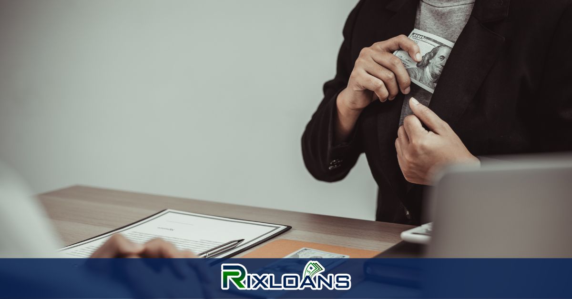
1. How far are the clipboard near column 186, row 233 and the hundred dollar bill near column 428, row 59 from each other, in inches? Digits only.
15.9
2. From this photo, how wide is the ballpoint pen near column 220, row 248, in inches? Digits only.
0.4
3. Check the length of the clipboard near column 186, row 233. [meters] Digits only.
0.298
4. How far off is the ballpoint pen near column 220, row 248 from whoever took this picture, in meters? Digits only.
0.901
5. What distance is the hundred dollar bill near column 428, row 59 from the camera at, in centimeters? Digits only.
103.8
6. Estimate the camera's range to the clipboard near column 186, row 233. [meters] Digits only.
0.964
